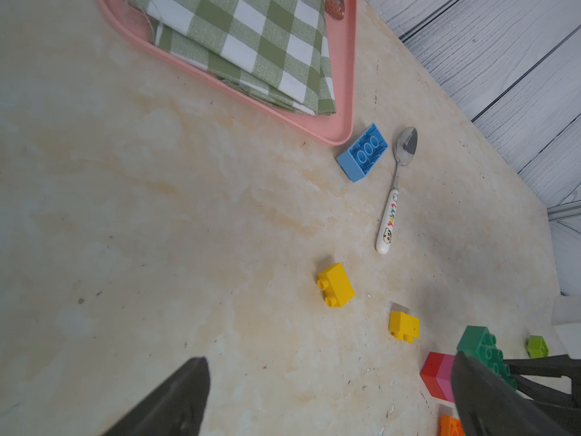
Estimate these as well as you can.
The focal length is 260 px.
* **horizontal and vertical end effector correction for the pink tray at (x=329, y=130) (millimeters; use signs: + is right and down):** (6, -41)
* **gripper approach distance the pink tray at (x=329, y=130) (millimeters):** 231
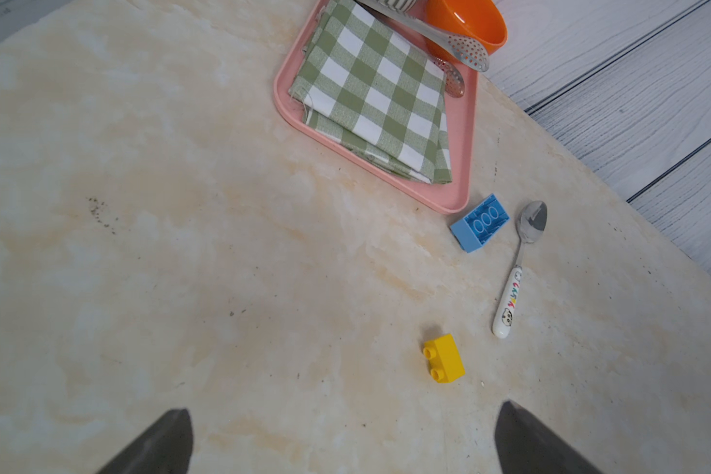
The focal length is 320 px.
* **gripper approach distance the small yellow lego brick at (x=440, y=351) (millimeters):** 131
